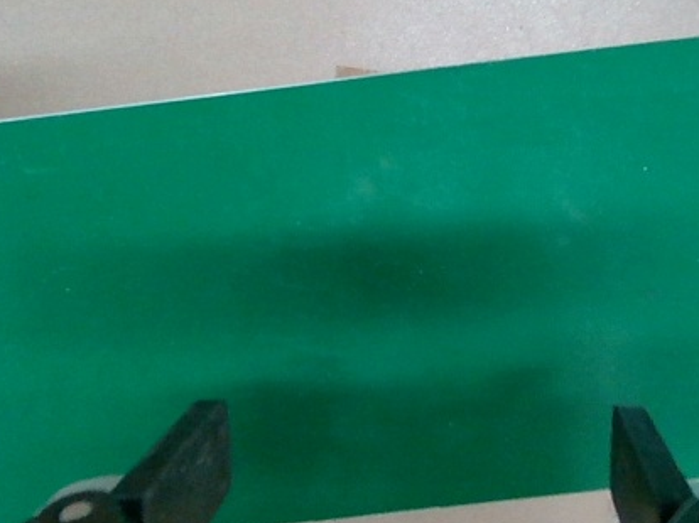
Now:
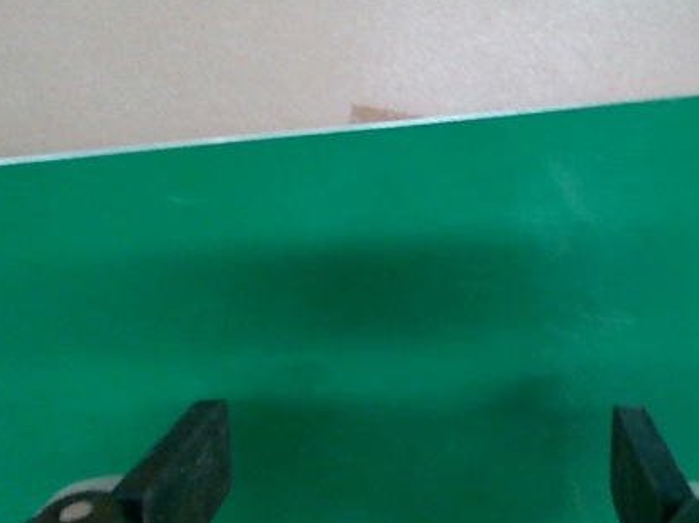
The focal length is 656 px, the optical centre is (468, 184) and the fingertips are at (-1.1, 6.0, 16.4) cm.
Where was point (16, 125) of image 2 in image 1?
[14, 92]
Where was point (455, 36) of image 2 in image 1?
out of view
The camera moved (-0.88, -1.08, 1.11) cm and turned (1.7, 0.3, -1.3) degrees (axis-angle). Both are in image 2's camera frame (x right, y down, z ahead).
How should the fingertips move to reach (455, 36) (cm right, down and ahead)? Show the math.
Same point in image 1: out of view, so can't triangulate
Depth: about 26.9 cm
Right of the camera = (x - centre x) * depth / focal length = (455 - 468) * 26.9 / 656 = -0.5 cm
Down from the camera = (y - centre y) * depth / focal length = (36 - 184) * 26.9 / 656 = -6.1 cm
From the fingertips = (right, down, depth) - fingertips = (-0.5, -6.1, 26.9) - (-1.1, 6.0, 16.4) = (0.6, -12.1, 10.5) cm
Would closing now pinch that exact spot? no
